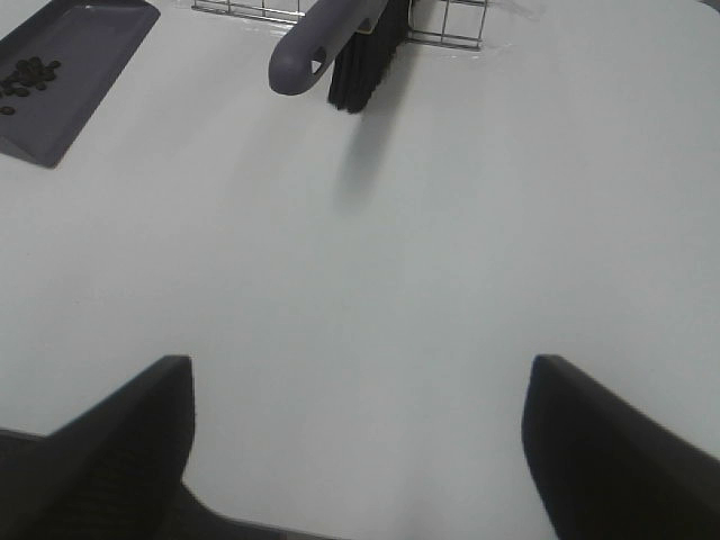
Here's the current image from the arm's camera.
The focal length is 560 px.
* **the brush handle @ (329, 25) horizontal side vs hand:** left
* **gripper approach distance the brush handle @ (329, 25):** 274 millimetres
